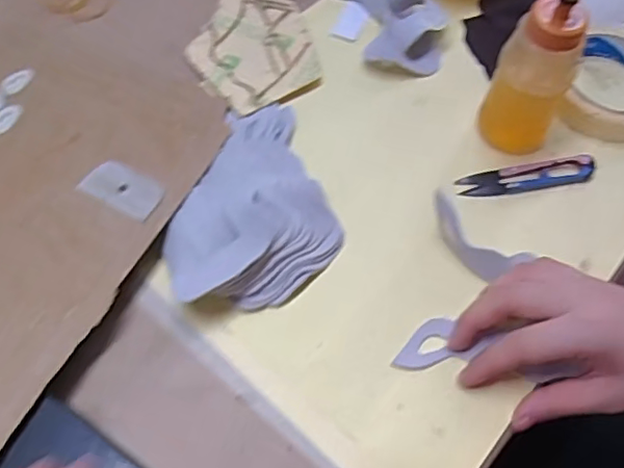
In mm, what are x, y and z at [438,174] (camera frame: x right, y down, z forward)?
(92, -43, 421)

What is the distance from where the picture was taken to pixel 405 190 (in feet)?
1.341

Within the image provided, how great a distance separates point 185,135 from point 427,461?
0.855ft

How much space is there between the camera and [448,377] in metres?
0.353

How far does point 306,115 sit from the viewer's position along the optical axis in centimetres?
43.8

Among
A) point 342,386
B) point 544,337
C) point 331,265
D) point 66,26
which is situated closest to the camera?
point 544,337

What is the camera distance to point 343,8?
1.637ft

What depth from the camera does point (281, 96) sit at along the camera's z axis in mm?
440

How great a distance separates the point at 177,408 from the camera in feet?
1.141

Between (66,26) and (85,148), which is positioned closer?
(85,148)

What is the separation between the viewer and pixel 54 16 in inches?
19.09

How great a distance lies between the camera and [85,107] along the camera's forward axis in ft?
1.390

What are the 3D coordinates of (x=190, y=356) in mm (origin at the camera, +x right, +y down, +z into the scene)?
(-71, 72, 361)

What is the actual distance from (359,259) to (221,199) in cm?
9.8

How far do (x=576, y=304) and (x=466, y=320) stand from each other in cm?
6.2

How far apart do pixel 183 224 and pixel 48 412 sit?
0.126 m

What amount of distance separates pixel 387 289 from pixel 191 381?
131mm

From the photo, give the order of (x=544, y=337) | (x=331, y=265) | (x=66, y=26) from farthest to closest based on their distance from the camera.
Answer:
(x=66, y=26)
(x=331, y=265)
(x=544, y=337)

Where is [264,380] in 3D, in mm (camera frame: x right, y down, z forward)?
(-26, 84, 354)

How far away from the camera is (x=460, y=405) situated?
0.345 meters

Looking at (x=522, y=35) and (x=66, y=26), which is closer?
(x=522, y=35)

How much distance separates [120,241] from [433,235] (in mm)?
201

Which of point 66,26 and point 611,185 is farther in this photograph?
point 66,26
